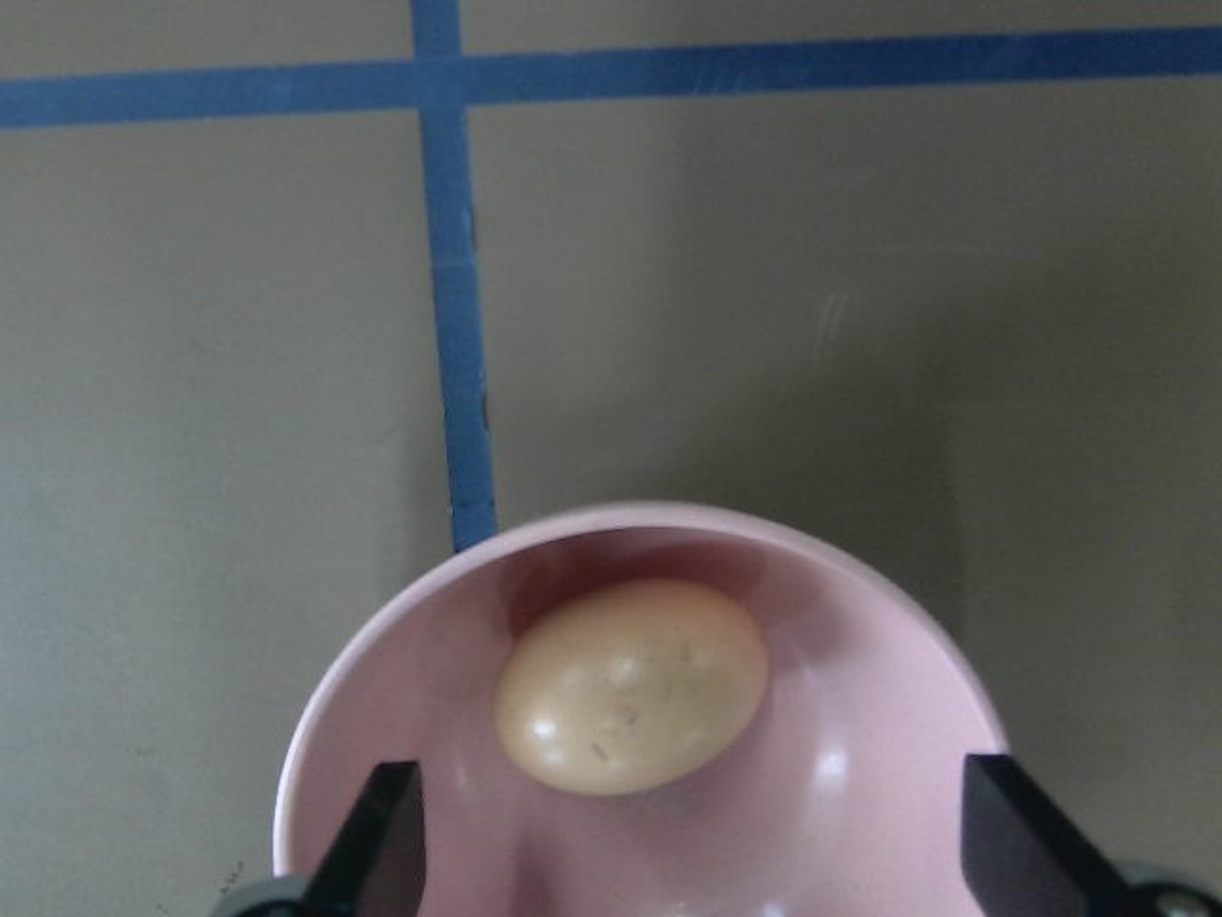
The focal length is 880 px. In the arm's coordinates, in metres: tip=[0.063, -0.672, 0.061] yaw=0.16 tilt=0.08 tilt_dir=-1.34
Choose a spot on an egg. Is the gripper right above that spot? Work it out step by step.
Egg: at (638, 679)
Spot straight below the gripper: (675, 722)
Offset right in the image ≈ -0.009 m
Offset up in the image ≈ 0.009 m
Image right, in the arm's axes = (cos(yaw), sin(yaw)) = (cos(0.16), sin(0.16)) = (0.987, 0.159)
Image up, in the arm's axes = (-sin(yaw), cos(yaw)) = (-0.159, 0.987)
Move = offset right * image right + offset up * image up = -0.009 * (0.987, 0.159) + 0.009 * (-0.159, 0.987) = (-0.010, 0.007) m
New position = tip + move = (0.063, -0.672) + (-0.010, 0.007) = (0.053, -0.665) m
Distance to move = sqrt((-0.010)^2 + 0.007^2) = 0.012 m
Lined up (within 0.02 m)? 0.012 < 0.02, so yes
